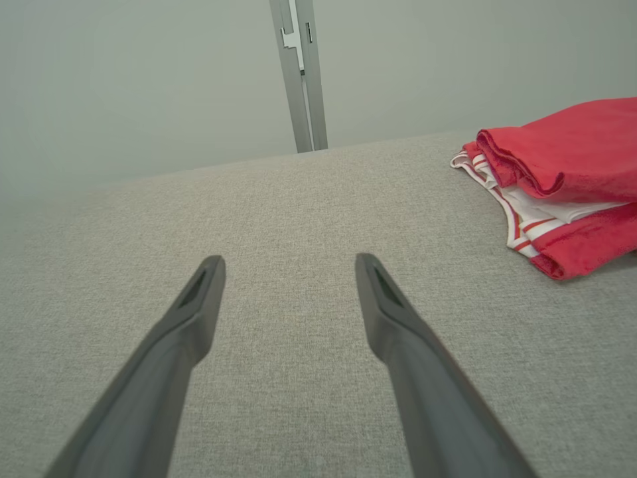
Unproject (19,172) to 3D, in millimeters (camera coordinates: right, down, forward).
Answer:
(-828, -184, 799)

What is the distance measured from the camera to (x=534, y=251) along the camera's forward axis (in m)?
0.247

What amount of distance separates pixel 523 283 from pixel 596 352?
5.5cm

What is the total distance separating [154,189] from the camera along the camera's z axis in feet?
1.426

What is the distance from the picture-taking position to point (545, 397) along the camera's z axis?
0.603 feet

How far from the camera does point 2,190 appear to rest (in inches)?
32.74

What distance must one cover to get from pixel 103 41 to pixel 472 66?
76.0cm

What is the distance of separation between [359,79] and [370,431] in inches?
26.62

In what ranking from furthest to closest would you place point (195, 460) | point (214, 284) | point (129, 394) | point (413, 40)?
1. point (413, 40)
2. point (195, 460)
3. point (214, 284)
4. point (129, 394)

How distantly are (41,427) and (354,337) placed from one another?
0.216 meters

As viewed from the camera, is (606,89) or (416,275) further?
(606,89)

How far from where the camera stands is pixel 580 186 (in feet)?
0.731

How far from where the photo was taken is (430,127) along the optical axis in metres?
0.753

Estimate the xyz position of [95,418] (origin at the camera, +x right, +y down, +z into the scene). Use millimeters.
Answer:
(-40, 33, 54)

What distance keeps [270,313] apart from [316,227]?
0.100 metres

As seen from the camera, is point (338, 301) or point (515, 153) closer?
point (338, 301)

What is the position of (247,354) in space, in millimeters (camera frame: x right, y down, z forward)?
(-47, 78, 215)

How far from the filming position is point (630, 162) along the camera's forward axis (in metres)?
0.235

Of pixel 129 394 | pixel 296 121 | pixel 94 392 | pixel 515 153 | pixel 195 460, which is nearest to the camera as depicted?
pixel 129 394

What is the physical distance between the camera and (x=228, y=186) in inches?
15.90

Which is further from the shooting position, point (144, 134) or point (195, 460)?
point (144, 134)

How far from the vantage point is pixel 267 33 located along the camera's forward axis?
25.13 inches

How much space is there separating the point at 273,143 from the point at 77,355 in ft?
2.094
